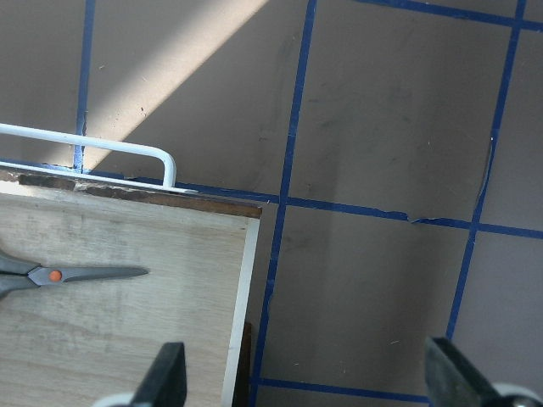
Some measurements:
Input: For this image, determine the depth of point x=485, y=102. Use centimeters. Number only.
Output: 45
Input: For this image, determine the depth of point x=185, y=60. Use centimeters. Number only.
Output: 44
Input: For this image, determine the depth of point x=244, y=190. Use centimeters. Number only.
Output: 46
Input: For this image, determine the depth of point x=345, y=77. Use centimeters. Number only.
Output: 45
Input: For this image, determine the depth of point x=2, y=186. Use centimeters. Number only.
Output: 30
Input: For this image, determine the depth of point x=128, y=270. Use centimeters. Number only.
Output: 36
